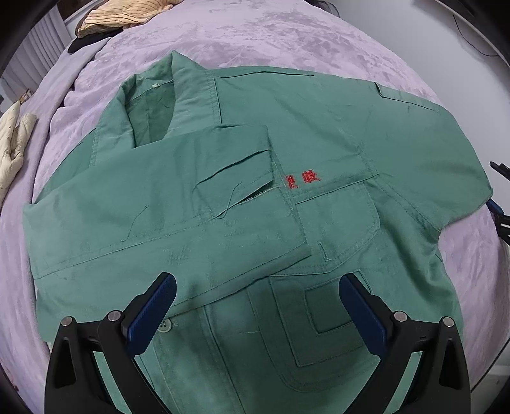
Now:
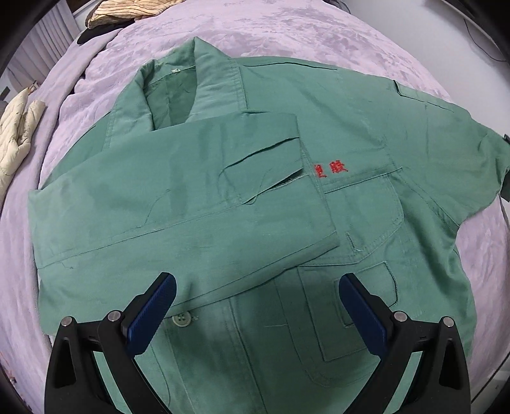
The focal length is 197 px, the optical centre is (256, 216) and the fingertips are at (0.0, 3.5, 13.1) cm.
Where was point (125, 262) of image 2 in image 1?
[112, 274]
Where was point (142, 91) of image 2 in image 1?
[124, 107]
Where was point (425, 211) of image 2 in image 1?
[402, 217]
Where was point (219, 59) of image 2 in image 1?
[195, 72]
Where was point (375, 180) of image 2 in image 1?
[350, 188]
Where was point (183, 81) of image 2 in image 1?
[162, 96]
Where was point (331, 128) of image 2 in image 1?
[305, 137]
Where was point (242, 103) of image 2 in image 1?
[217, 116]
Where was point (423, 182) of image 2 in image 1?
[401, 187]
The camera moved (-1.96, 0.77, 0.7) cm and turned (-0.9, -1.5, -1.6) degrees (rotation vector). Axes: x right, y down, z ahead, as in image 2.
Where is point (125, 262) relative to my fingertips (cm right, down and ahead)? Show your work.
Same point in image 1: (112, 274)
Lens distortion: too large to triangulate
Depth by eye ~ 14.4 cm
Right of the camera ~ -11.7 cm
Down from the camera ~ 4.1 cm
From the fingertips = (right, down, depth) - fingertips = (-11.7, 4.1, 14.4) - (0.0, 3.5, 13.1) = (-11.7, 0.6, 1.3) cm
Between the fingers? no
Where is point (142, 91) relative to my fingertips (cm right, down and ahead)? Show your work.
Same point in image 1: (124, 107)
Lens distortion: too large to triangulate
Depth by eye ~ 17.3 cm
Right of the camera ~ -13.8 cm
Down from the camera ~ -15.3 cm
From the fingertips = (right, down, depth) - fingertips = (-13.8, -15.3, 17.3) - (0.0, 3.5, 13.1) = (-13.8, -18.8, 4.2) cm
Between the fingers? no
